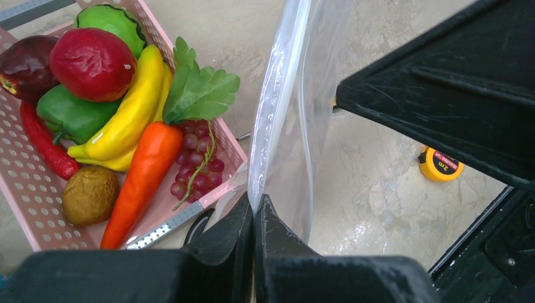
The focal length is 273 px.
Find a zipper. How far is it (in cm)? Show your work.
Position in the image: (270, 107)
Endpoints: (258, 101), (287, 108)
Span in pixels = √((287 - 258)² + (108 - 101)²) = 30 px
Actual span ≈ 1.4 cm
Depth = focal length · actual span / span in pixels = 273 · 1.4 / 30 = 12.7 cm
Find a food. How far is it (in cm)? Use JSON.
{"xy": [126, 120], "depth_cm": 29.3}
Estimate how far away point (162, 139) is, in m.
0.292
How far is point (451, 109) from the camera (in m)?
0.102
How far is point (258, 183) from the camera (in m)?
0.126
